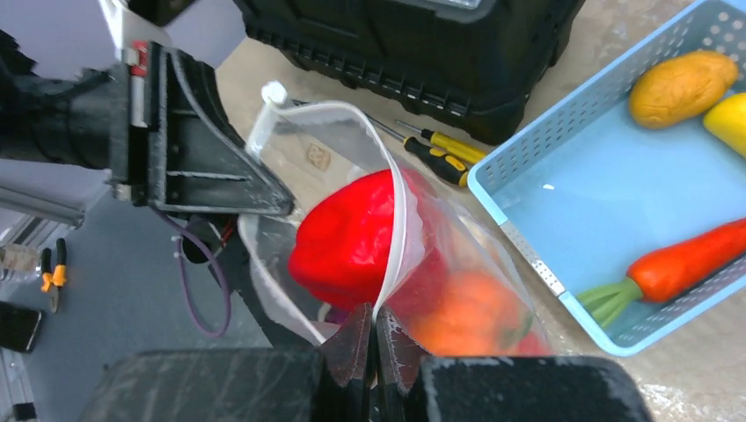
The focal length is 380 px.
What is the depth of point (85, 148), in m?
0.235
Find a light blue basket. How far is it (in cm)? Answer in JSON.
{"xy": [596, 188], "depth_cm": 41.1}
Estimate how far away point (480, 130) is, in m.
0.438
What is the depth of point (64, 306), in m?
0.663
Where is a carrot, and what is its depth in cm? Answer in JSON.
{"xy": [676, 265], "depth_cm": 33.7}
